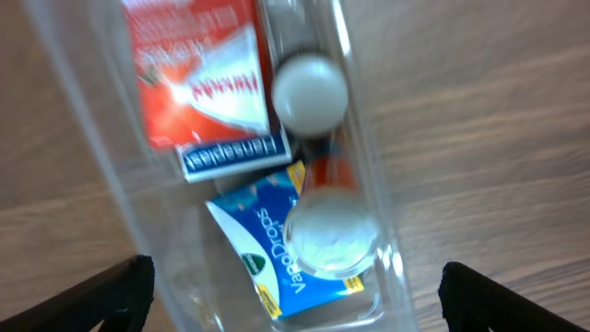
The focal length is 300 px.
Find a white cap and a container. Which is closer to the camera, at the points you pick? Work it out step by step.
White cap: pixel (310, 88), depth ≈ 14.4 cm
Container: pixel (204, 284), depth ≈ 27.6 cm
Comparison: 14.4 < 27.6
Closer to the camera: white cap
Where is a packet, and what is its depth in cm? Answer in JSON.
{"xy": [249, 211], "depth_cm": 21.3}
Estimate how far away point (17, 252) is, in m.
0.285
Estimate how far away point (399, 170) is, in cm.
22.8
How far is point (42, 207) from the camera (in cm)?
26.8
